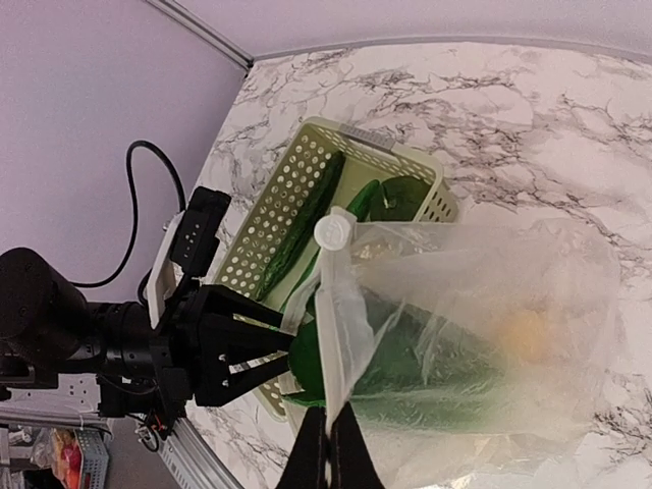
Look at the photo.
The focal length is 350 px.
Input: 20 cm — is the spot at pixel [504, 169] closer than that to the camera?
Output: No.
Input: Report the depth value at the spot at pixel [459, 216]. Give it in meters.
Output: The spot at pixel [459, 216] sits about 0.350 m away.
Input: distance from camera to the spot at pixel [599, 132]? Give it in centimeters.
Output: It's roughly 26.8 cm from the lens.
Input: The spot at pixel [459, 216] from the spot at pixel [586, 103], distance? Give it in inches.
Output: Looks like 7.8 in.
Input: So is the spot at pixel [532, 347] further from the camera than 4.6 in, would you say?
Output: Yes.
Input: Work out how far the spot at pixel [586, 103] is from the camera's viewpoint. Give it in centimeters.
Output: Maybe 28.1 cm.
